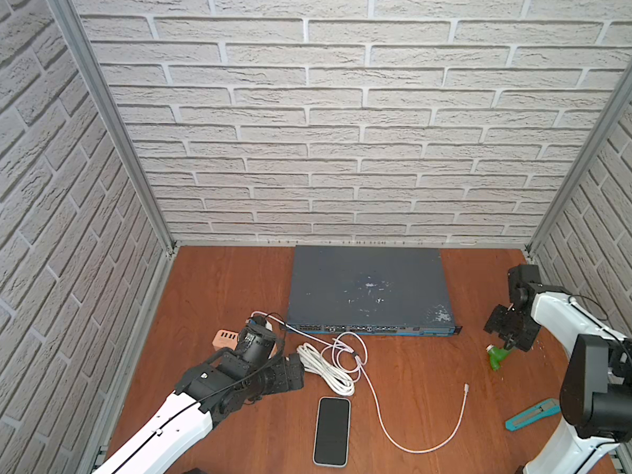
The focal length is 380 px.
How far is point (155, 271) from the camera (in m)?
1.21
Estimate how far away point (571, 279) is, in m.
1.08
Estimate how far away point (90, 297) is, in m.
0.87
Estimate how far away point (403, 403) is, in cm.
90.7
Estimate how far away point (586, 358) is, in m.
0.51
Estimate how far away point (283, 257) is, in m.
1.21
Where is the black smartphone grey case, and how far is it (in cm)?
(331, 446), 83.6 cm
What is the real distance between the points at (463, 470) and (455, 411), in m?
0.12
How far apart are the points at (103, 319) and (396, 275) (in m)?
0.77
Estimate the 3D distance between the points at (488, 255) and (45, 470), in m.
1.25
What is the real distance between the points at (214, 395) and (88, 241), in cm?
56.6
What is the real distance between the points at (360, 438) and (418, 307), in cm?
37.4
